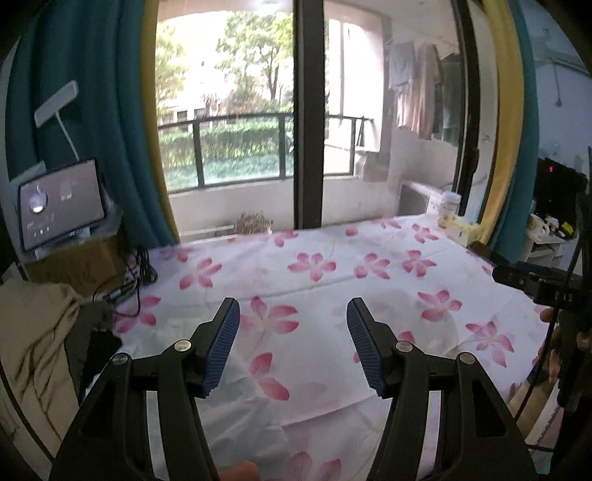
Is distance camera to pixel (154, 306) smaller than 0.5 ft? Reply YES or NO. NO
Is distance camera to pixel (395, 135) smaller than 10 ft? Reply YES or NO. YES
Is distance camera to pixel (410, 406) smaller than 0.1 ft? Reply YES or NO. NO
Is distance camera to pixel (222, 180) smaller than 4 ft? Reply YES or NO. NO
Is distance camera to pixel (376, 114) smaller than 3.9 ft? Reply YES or NO. NO
Is distance camera to pixel (204, 409) smaller than 0.23 ft? Reply YES or NO. NO
Please report the distance between the lens and pixel (177, 99). Reply in plain English. The depth of pixel (177, 99) is 4.7 ft.
Not the pixel distance, the real one: how far is pixel (410, 406) from pixel (154, 306)? Reply in plain English. Between pixel (410, 406) and pixel (154, 306), the distance is 1.4 ft.
